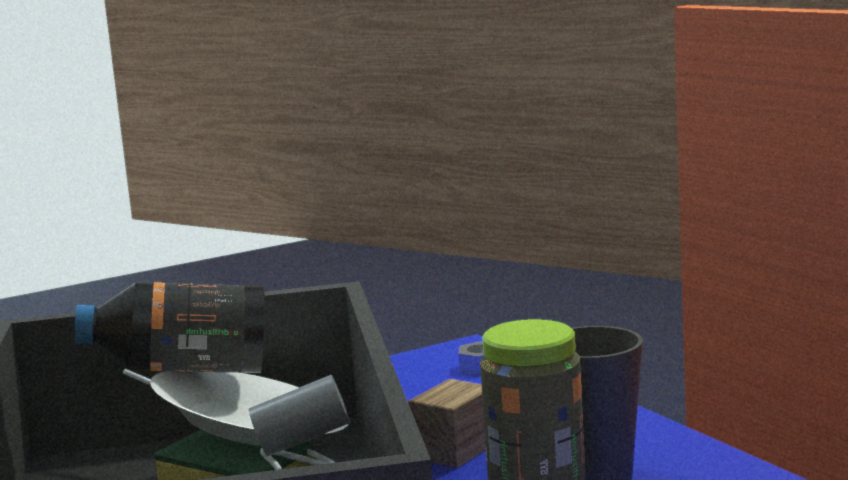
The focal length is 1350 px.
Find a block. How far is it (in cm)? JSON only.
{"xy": [451, 421], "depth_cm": 103.9}
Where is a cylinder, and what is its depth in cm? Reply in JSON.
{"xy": [298, 415], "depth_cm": 91.1}
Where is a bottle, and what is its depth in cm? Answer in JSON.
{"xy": [179, 327], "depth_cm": 101.3}
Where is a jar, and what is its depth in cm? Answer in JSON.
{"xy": [532, 402], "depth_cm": 90.2}
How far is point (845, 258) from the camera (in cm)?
128.9
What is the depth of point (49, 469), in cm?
109.9
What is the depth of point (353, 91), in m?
5.544
